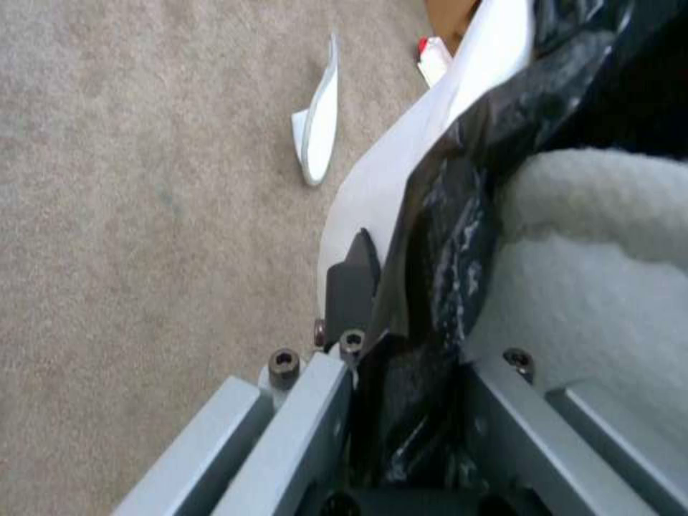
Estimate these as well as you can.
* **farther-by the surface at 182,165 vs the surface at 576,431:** 14.6 in.
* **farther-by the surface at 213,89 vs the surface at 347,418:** 16.8 in.
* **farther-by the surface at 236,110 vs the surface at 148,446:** 8.0 in.
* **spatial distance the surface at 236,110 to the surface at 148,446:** 14.2 in.
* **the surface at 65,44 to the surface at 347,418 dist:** 20.5 in.
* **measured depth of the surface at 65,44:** 16.5 in.
